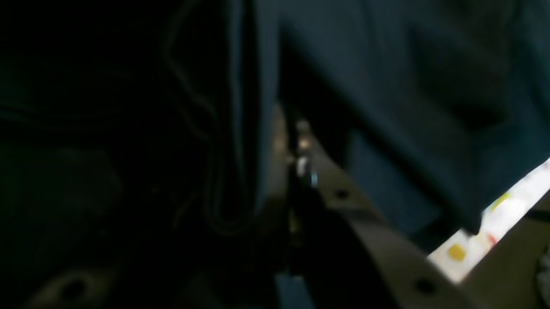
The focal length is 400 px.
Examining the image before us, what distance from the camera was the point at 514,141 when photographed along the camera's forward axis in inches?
10.47

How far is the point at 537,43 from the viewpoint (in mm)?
296

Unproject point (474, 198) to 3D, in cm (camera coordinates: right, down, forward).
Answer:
(10.6, 2.4, 22.0)

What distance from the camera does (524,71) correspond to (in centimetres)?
29.1

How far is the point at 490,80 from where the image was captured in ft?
0.74

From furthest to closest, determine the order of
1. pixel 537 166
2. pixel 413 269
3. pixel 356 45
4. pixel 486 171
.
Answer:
pixel 537 166 → pixel 486 171 → pixel 356 45 → pixel 413 269

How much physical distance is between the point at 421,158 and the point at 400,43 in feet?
0.19

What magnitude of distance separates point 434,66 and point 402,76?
0.078ft

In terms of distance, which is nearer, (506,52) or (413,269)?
(413,269)

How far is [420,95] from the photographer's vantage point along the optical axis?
208mm

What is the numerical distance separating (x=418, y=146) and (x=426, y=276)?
142mm

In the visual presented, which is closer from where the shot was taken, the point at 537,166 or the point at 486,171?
the point at 486,171

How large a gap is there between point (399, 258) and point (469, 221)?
168 mm

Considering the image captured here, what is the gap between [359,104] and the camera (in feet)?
0.59

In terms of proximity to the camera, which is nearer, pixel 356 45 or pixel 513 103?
pixel 356 45

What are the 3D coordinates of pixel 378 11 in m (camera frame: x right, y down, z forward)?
(0.048, -0.067, 0.189)

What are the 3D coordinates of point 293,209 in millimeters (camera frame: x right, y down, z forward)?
(4, 13, 96)

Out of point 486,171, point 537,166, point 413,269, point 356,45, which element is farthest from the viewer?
point 537,166

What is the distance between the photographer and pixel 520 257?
74.49 inches

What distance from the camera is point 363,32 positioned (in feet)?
0.60

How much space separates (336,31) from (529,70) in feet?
0.64

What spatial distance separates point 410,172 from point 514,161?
0.339ft

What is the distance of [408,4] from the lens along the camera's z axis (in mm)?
207
